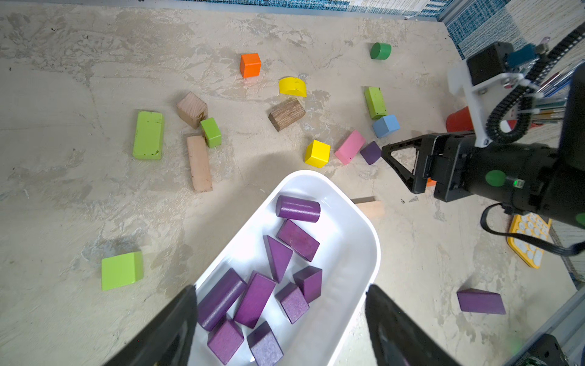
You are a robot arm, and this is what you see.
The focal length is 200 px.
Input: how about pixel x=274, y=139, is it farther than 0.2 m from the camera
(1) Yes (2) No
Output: (1) Yes
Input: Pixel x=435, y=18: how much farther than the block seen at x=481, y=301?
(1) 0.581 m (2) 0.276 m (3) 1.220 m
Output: (2) 0.276 m
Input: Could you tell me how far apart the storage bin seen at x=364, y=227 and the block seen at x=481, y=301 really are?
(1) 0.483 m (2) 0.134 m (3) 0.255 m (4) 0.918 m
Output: (3) 0.255 m
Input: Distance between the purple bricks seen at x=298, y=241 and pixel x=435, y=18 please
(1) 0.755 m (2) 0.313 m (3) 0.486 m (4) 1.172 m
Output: (1) 0.755 m
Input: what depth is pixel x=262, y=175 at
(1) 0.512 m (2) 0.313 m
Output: (2) 0.313 m
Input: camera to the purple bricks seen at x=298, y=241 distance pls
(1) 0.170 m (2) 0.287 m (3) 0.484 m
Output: (2) 0.287 m
